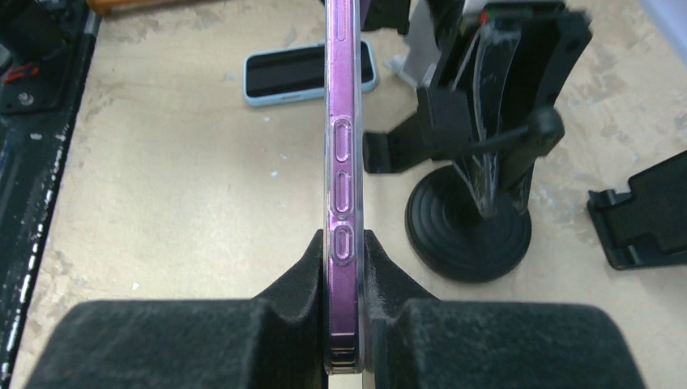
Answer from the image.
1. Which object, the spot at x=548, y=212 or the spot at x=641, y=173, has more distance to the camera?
the spot at x=548, y=212
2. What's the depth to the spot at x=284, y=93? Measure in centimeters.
39.2 centimeters
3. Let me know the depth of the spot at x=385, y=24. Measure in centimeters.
28.2 centimeters
